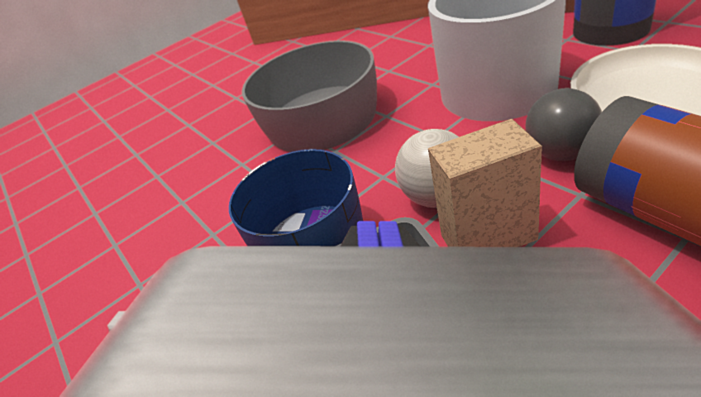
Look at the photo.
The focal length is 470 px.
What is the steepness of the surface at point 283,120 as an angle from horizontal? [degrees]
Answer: 86 deg
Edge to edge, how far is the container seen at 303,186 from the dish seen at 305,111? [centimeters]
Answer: 5.5 cm
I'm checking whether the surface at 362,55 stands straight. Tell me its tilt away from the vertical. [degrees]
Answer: 3 deg
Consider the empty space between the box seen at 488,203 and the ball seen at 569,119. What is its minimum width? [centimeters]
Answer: 3.5 cm
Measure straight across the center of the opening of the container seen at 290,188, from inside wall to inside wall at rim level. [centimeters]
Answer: 6.3 cm
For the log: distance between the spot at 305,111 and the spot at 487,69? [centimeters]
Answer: 11.7 cm
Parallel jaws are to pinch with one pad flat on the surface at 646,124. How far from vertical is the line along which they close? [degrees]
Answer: 16 deg
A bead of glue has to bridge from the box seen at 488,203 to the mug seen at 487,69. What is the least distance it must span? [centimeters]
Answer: 8.4 cm
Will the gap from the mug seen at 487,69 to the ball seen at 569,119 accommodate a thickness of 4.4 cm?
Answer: no
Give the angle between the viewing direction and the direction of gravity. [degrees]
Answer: 50 deg
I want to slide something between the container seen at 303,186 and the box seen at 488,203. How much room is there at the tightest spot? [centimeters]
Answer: 3.8 cm
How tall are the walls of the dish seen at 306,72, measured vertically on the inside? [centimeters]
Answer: 3.7 cm
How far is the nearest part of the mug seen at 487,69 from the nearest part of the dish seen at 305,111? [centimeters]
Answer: 4.2 cm
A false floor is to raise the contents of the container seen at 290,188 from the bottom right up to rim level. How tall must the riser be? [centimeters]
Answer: 4.0 cm
